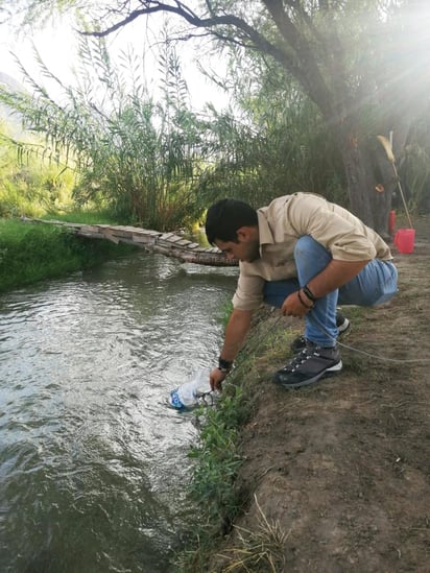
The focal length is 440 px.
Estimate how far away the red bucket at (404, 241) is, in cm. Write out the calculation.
Endpoints: (405, 228), (405, 254)
Real size ≈ 28.7 cm
Size in the image = 254 - 228 = 26 px
Distance from the camera = focal length · real size / size in the image = 440 · 28.7 / 26 = 485.7 cm
